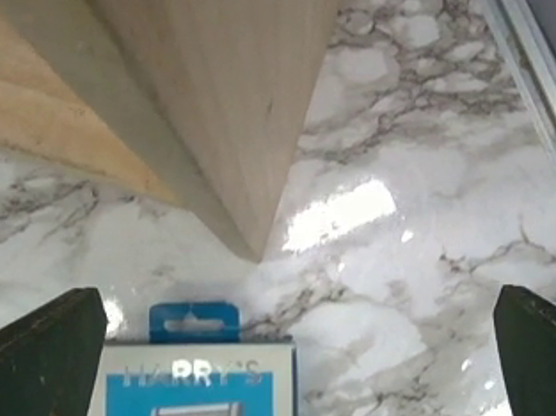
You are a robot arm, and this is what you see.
Could you estimate how far the surface at <338, 255> is from the camera?
a: 81.3 centimetres b: 21.9 centimetres c: 42.2 centimetres
c
Note to self: check how much farther the surface at <496, 205> is from the camera than the surface at <20, 98>.
a: 21.0 centimetres b: 10.5 centimetres c: 42.1 centimetres
a
Work out how far the surface at <402, 349> is from the camera's viewpoint.
a: 75.8 centimetres b: 41.4 centimetres
b
Depth reading at the surface at <308, 331>?
a: 151.5 centimetres b: 21.8 centimetres c: 79.4 centimetres d: 41.6 centimetres
d
Find the depth of the surface at <16, 173>.
a: 43.2 centimetres b: 13.7 centimetres c: 24.3 centimetres d: 7.7 centimetres
a
How far is the surface at <47, 276> from me, looking through this camera?
a: 179.8 centimetres b: 87.2 centimetres c: 42.3 centimetres
c
